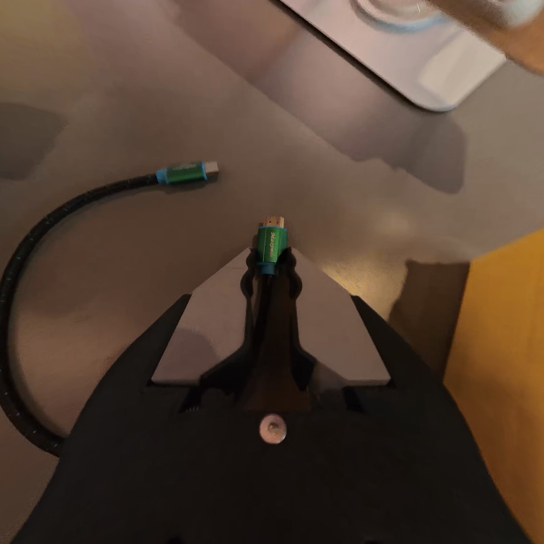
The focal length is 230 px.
what is distance between the green HDMI plug seen at column 271, row 241 and the spot at column 308, row 370
In centimeters, please.
9.2
I need to know which is nearer the camera, the green HDMI plug seen at column 271, row 241 or the spot at column 54, row 147.
green HDMI plug seen at column 271, row 241
Depth estimate for the spot at column 93, row 129, please. In centimeters, please.
17.6
